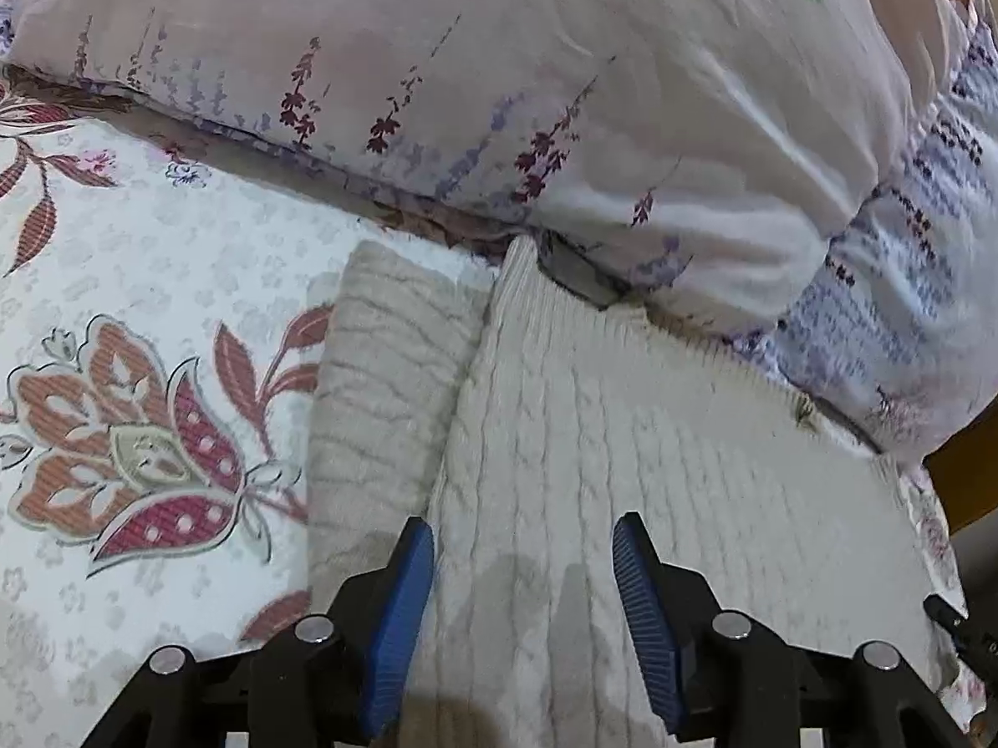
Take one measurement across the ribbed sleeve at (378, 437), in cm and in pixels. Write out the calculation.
Real size ≈ 4.0 cm
Edges: (310, 417), (441, 456)
Apparent size = sqrt((441 - 310)^2 + (456 - 417)^2) = 137 px
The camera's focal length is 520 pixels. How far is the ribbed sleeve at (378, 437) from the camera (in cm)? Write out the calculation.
Distance from the camera = focal length * real size / apparent size = 520 * 4.0 / 137 = 15.2 cm
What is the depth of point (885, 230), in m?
0.313
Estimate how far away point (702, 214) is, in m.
0.230
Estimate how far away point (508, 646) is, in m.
0.121
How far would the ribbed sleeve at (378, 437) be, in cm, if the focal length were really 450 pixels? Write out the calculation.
Distance from the camera = focal length * real size / apparent size = 450 * 4.0 / 137 = 13.1 cm
